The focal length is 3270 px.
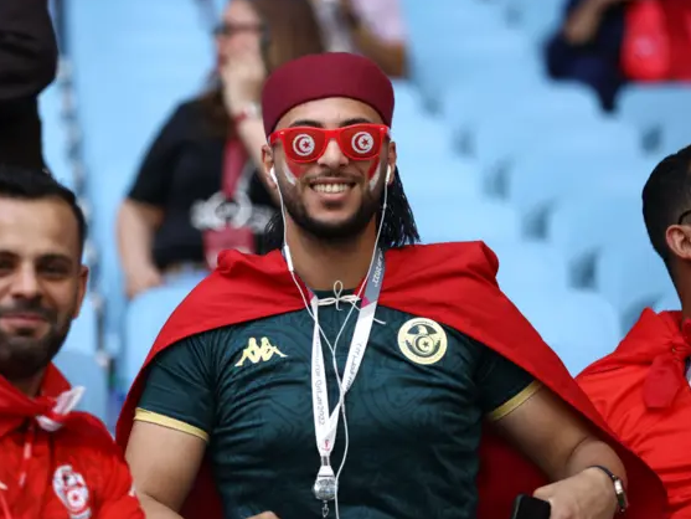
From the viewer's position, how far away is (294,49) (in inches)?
484

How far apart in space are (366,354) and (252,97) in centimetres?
456

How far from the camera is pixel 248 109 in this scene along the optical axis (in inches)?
456

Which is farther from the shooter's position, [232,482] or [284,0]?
[284,0]

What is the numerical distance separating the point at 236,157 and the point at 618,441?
4318mm

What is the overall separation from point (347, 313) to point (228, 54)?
4699 mm

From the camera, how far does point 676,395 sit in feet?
26.0

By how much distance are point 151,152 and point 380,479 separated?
4.89 m

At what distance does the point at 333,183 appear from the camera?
7359mm

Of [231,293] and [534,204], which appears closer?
[231,293]

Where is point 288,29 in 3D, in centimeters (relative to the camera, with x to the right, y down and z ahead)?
(-22, -87, 1241)

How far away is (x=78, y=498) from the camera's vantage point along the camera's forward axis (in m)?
6.25

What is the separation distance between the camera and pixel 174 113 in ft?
39.1

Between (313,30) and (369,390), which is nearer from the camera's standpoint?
(369,390)

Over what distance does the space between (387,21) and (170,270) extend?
406cm

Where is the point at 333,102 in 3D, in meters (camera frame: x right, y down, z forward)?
(-0.03, -0.36, 7.47)

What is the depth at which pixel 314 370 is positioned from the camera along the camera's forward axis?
720 centimetres

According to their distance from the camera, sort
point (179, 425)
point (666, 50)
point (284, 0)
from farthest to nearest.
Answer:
1. point (666, 50)
2. point (284, 0)
3. point (179, 425)

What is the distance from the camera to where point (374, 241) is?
301 inches

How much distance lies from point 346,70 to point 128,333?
11.4ft

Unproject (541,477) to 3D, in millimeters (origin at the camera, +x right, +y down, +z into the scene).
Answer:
(452, 503, 7552)

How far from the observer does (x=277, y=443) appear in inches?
279

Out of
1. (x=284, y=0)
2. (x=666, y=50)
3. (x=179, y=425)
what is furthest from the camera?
(x=666, y=50)
